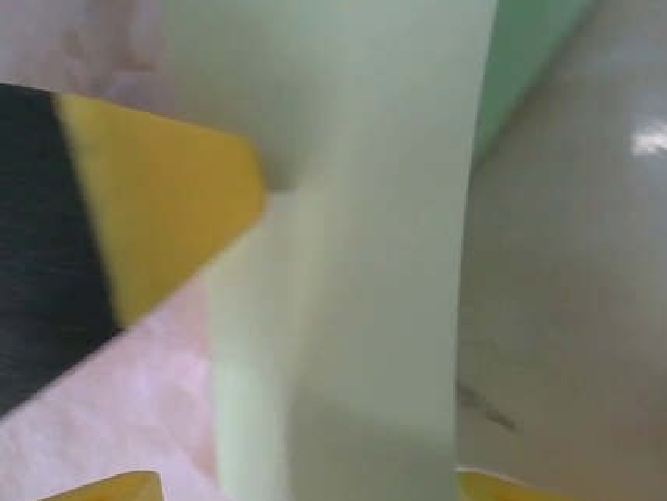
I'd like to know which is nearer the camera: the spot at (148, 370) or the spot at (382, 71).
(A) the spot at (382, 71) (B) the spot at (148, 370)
(A)
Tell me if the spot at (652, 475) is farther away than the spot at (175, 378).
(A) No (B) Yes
(A)
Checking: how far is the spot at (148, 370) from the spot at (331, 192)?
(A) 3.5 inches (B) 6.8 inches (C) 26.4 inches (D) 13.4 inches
(A)
